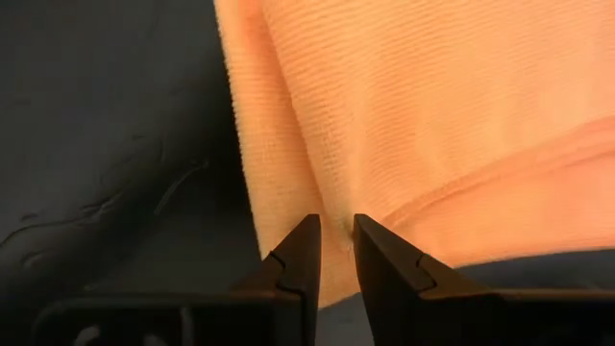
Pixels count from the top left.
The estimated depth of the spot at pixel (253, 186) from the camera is 4 inches.
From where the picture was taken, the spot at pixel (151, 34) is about 4 inches away.
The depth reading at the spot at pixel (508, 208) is 6 inches.
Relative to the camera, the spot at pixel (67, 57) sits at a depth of 4 inches.
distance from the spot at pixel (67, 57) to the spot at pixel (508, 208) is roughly 7 inches
